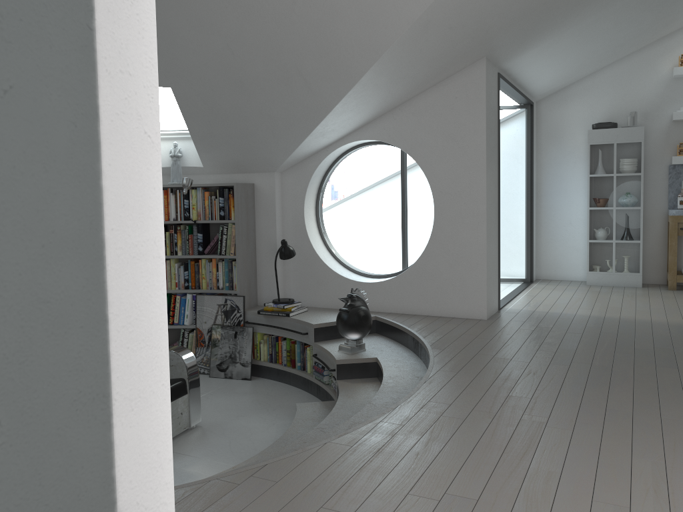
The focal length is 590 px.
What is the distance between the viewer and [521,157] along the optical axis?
29.1 m

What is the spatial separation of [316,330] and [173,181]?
2346mm

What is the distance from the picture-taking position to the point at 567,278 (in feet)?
26.6

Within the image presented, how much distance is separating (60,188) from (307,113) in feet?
14.5

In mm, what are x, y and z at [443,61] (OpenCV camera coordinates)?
(880, -1534, 5113)

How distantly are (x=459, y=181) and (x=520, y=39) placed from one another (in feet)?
4.54

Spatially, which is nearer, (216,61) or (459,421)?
(459,421)

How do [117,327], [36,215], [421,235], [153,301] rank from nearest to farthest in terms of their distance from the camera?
[36,215] < [117,327] < [153,301] < [421,235]

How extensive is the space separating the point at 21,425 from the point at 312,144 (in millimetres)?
5139

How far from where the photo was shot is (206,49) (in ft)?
16.0

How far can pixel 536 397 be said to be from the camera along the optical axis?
343 cm

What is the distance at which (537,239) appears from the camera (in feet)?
27.1

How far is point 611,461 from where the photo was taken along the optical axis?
2583 millimetres

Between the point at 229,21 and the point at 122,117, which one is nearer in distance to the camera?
the point at 122,117

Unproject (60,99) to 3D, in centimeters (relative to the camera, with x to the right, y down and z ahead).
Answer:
(-49, -24, 104)

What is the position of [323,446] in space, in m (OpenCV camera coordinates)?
(-0.08, 0.98, 2.79)

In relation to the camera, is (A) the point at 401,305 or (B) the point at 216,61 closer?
(B) the point at 216,61

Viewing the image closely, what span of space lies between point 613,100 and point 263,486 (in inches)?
281

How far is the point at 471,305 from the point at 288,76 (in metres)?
2.71

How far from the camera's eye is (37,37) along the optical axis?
1.00m

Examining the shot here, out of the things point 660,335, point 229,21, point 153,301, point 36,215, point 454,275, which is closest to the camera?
point 36,215

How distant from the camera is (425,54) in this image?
480cm

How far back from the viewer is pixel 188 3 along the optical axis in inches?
176
